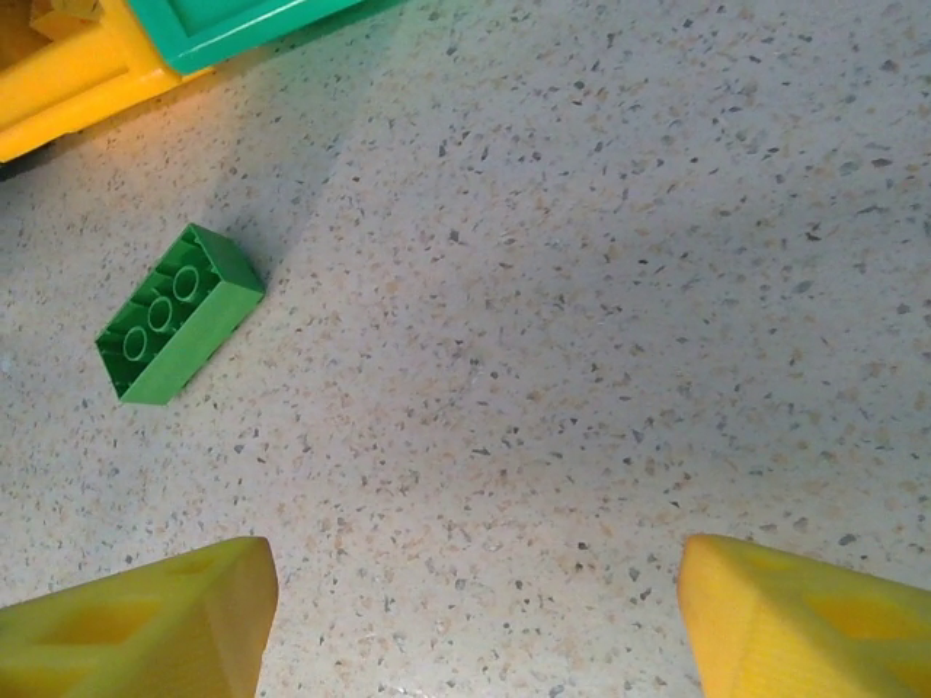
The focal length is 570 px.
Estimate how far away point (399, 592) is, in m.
0.17
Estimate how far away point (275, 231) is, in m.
0.22
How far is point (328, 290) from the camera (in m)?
0.20
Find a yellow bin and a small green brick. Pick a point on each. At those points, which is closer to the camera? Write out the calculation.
Yellow bin: pixel (66, 83), depth ~ 22.5 cm
Small green brick: pixel (201, 290), depth ~ 20.1 cm
Compare the depths: 20.1 < 22.5
Answer: small green brick
